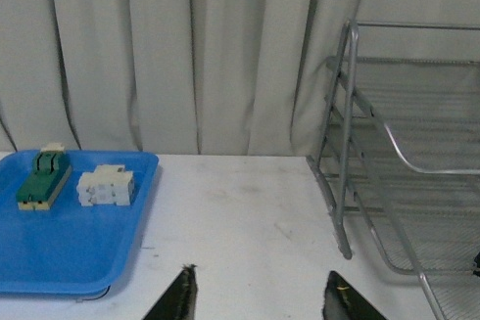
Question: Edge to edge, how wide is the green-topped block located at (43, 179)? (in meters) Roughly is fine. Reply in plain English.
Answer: To grasp the green-topped block located at (43, 179), the gripper must open about 0.06 m.

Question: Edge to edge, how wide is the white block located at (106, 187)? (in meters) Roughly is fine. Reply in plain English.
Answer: To grasp the white block located at (106, 187), the gripper must open about 0.08 m.

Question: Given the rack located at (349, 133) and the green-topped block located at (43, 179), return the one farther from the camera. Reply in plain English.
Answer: Depth comparison of the rack located at (349, 133) and the green-topped block located at (43, 179): the farther is the green-topped block.

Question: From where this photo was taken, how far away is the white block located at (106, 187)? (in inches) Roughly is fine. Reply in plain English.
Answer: In this image, the depth of the white block located at (106, 187) is roughly 22 in.

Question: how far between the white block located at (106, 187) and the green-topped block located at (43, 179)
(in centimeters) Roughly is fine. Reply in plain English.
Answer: A straight line from the white block located at (106, 187) to the green-topped block located at (43, 179) would be 10 cm long.

